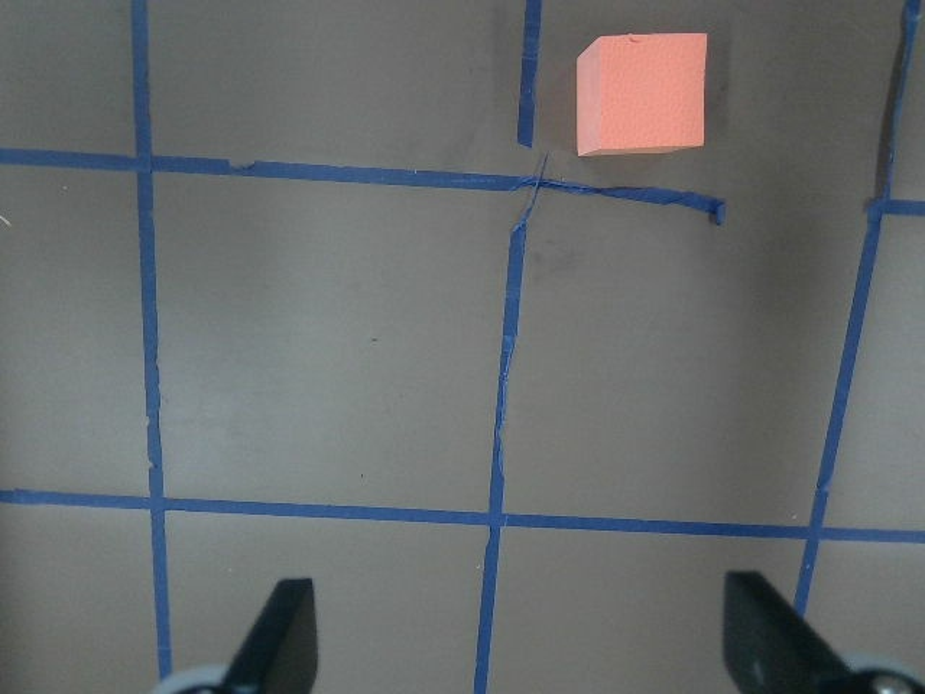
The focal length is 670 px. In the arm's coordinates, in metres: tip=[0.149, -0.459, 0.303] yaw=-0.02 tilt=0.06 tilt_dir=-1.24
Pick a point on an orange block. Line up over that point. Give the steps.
Orange block: pixel (640, 80)
Going straight down, the gripper lands at: (477, 362)
Error right in the image ≈ 0.092 m
Error up in the image ≈ 0.167 m
Image right, in the arm's axes = (cos(yaw), sin(yaw)) = (cos(-0.02), sin(-0.02)) = (1.000, -0.020)
Image up, in the arm's axes = (-sin(yaw), cos(yaw)) = (0.020, 1.000)
Move = error right × image right + error up × image up = 0.092 × (1.000, -0.020) + 0.167 × (0.020, 1.000) = (0.095, 0.165) m
New position = tip + move = (0.149, -0.459) + (0.095, 0.165) = (0.244, -0.294) m
Distance to move = √(0.095² + 0.165²) = 0.190 m
Lined up before moving (within 0.02 m)? 0.190 ≥ 0.02, so no
